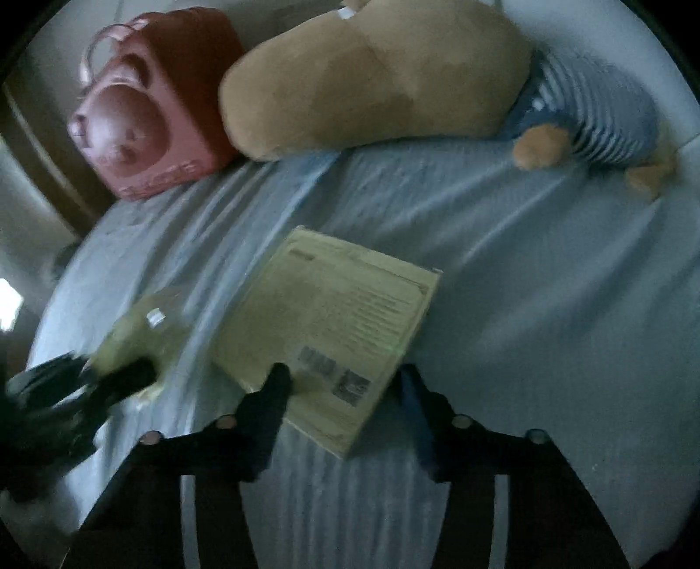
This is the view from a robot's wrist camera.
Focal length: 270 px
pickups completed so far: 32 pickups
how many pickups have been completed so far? 32 pickups
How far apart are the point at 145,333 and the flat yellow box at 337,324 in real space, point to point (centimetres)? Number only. 11.4
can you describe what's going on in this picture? a black two-fingered gripper is reaching over a flat, pale yellow box with printed text and codes on it, lying on a wrinkled blue-grey sheet. behind it are a reddish-pink container with a raised animal face and a big tan plush toy with a striped blue part. off to the left there's another dark gripper near a clear, yellowish rounded thing.
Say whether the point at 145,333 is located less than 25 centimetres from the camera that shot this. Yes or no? Yes
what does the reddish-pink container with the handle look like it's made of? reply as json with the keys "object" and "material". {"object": "reddish-pink container", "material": "plastic"}
